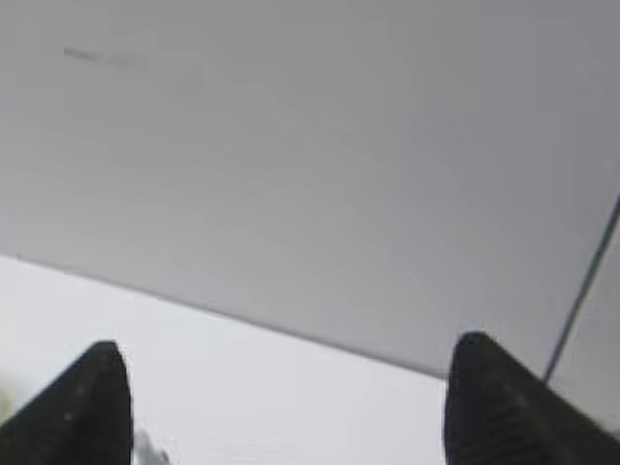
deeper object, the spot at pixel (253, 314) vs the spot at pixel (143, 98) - The spot at pixel (253, 314).
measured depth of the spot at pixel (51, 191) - 49 cm.
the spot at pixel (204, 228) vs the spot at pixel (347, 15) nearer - The spot at pixel (347, 15).
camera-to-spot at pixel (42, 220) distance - 51 cm.
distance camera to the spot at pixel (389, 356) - 47 cm.
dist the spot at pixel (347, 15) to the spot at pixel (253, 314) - 23 cm.
